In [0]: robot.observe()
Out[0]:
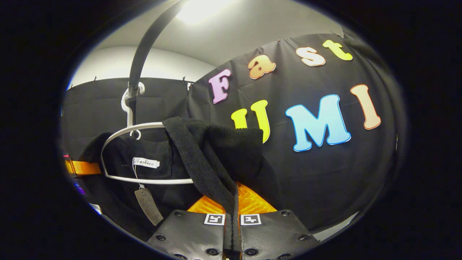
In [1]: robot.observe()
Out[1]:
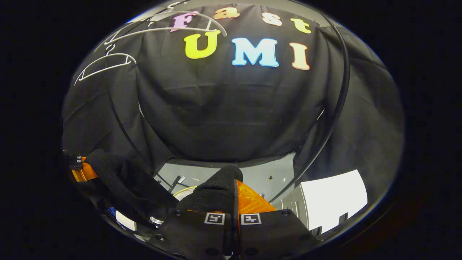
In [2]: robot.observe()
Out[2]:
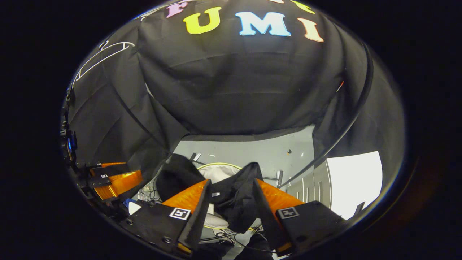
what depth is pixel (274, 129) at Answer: 106.5 cm.
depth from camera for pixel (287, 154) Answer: 88.7 cm.
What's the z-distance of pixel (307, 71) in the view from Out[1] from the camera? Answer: 64.1 cm.
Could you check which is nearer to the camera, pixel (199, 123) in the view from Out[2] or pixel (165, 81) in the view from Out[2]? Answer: Pixel (165, 81) in the view from Out[2].
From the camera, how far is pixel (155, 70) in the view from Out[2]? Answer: 55.6 cm.
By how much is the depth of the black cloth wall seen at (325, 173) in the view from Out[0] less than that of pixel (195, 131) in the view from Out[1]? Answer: 58.7 cm.
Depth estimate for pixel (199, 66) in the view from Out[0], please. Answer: 203.1 cm.
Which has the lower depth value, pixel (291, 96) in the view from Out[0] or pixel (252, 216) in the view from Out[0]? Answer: Pixel (252, 216) in the view from Out[0].
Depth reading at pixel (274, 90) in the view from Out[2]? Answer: 72.7 cm.
